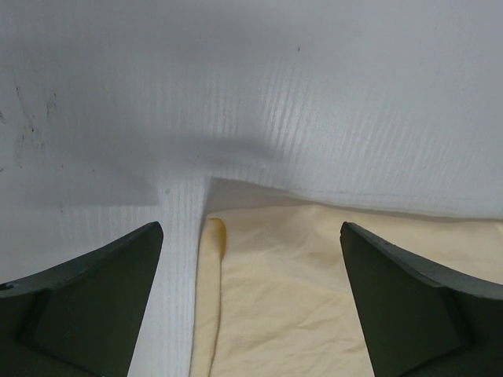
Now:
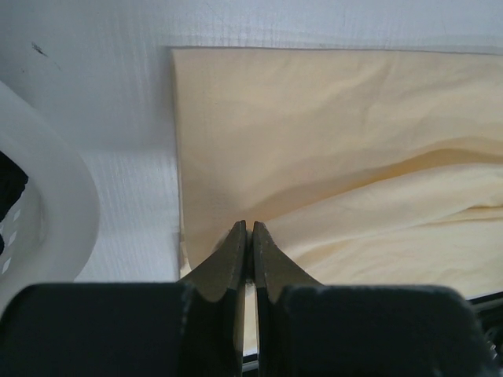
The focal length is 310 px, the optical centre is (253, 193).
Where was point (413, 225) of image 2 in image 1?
out of view
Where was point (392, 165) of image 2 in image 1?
out of view
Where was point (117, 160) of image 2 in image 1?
out of view
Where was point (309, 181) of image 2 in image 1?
out of view
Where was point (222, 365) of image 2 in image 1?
on the gripper
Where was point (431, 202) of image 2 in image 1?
out of view
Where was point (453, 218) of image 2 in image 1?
out of view
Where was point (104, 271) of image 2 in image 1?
out of view
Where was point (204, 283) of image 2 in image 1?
on the gripper
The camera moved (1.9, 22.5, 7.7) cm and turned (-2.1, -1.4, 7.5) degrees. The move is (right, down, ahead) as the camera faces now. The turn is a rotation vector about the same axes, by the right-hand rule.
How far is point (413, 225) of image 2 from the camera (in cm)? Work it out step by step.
In image 1: out of view, so can't triangulate
Estimated depth: about 26.5 cm
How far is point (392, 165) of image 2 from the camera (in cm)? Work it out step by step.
In image 1: out of view, so can't triangulate
Estimated depth: about 23.7 cm
